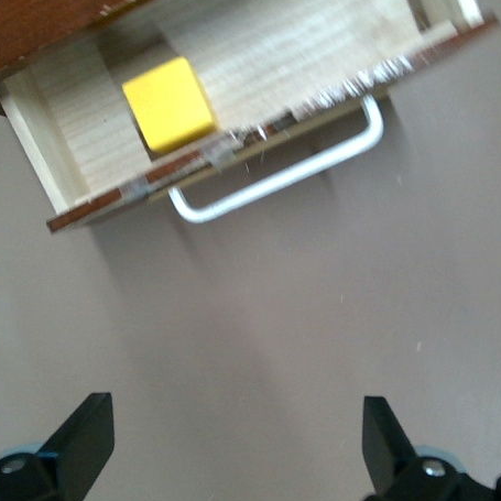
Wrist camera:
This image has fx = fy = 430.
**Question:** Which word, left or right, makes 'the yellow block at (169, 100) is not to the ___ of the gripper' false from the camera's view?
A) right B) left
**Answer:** B) left

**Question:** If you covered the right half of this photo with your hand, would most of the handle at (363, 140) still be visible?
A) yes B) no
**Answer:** B) no

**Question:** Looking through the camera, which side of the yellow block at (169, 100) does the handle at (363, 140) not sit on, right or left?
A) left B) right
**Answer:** A) left

